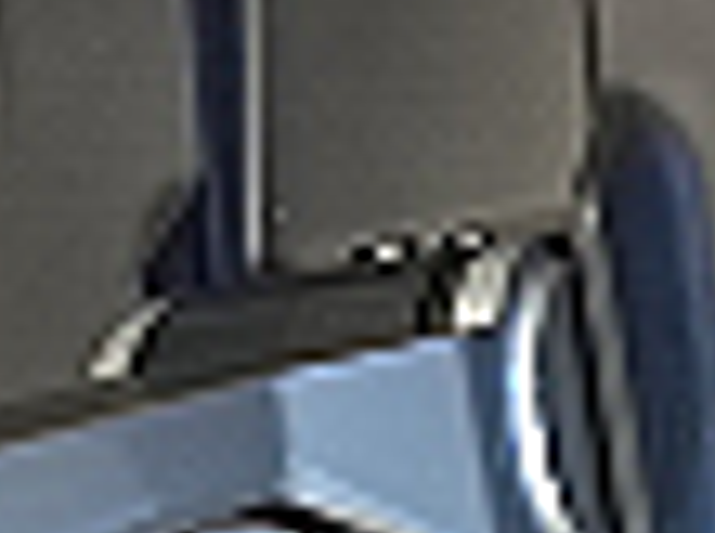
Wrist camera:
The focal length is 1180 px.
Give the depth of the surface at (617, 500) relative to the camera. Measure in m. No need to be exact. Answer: About 0.38 meters.
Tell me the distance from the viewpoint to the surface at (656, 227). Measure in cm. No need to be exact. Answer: 40 centimeters from the camera.
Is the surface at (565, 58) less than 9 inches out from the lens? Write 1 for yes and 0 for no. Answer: 0
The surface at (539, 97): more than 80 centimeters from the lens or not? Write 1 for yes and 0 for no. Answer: 0
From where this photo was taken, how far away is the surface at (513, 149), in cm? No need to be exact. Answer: 48 centimeters from the camera.
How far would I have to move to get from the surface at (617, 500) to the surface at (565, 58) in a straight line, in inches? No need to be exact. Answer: It's about 7 inches.
